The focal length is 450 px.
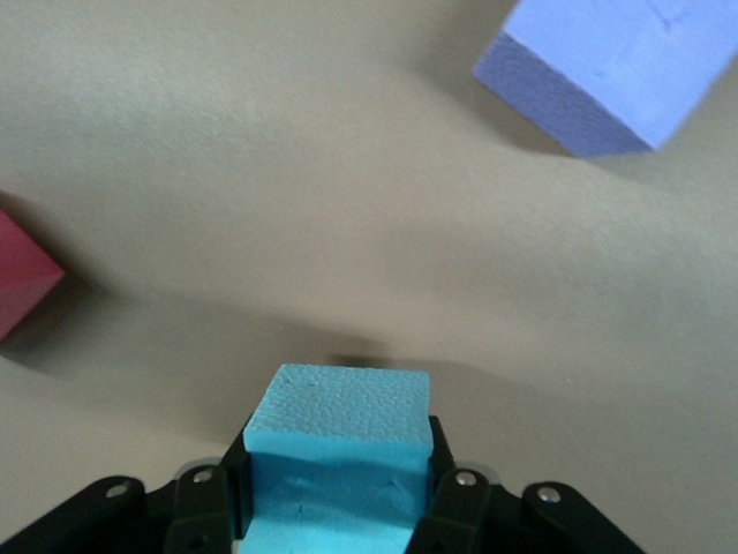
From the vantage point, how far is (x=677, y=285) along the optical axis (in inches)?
7.81

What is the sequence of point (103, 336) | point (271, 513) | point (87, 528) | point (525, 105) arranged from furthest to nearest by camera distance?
point (103, 336)
point (525, 105)
point (271, 513)
point (87, 528)

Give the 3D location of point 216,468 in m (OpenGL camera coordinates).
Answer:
(-0.041, -0.049, -0.117)

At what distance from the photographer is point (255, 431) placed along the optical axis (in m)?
0.125

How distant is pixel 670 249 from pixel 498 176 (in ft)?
0.273

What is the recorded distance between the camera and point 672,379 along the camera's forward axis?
0.208m

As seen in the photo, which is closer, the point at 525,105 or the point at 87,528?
the point at 87,528

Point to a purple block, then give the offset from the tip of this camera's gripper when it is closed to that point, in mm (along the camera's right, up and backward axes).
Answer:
(611,68), offset (78, 123, 38)

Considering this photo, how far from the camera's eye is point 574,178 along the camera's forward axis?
19.1cm

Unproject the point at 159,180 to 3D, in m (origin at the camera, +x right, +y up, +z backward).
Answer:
(-0.095, 0.045, -0.199)

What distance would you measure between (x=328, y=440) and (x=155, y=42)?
0.177 m

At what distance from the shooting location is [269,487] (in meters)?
0.128

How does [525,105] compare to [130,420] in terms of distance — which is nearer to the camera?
[525,105]

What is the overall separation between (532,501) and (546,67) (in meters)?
0.118

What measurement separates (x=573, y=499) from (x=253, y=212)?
161 mm

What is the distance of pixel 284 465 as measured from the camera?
12.6 centimetres

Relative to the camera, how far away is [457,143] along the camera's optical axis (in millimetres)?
190

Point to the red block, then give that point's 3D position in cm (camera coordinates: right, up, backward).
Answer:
(21, 276), at (-14.9, 0.2, -18.7)

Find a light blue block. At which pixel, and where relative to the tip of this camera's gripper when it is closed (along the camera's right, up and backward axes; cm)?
[337,431], offset (0.0, 2.0, 3.8)

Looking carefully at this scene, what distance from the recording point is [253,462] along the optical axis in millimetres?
131
